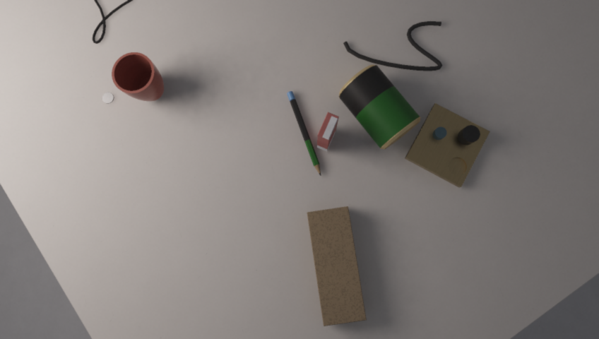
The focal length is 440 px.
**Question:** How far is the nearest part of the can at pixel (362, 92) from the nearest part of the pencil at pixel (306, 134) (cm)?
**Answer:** 7

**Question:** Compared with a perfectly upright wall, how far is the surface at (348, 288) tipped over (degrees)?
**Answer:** 90

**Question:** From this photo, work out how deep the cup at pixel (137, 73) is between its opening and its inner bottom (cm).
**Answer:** 7

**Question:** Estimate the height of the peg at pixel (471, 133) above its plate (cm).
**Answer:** 2

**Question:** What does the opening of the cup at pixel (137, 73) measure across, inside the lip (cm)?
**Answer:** 6

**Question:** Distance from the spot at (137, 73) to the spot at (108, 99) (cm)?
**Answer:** 7

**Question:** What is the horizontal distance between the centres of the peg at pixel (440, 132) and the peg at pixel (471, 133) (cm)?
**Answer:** 4

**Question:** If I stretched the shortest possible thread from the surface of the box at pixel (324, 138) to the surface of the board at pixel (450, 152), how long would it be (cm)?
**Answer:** 12

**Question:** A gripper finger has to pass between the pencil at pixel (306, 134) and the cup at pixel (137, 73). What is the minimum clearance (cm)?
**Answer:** 20

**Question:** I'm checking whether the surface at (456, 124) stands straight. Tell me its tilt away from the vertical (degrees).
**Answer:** 90

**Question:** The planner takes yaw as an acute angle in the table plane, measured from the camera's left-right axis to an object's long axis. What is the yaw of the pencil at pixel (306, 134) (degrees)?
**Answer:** 70

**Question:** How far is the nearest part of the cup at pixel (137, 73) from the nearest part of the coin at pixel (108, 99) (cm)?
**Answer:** 4

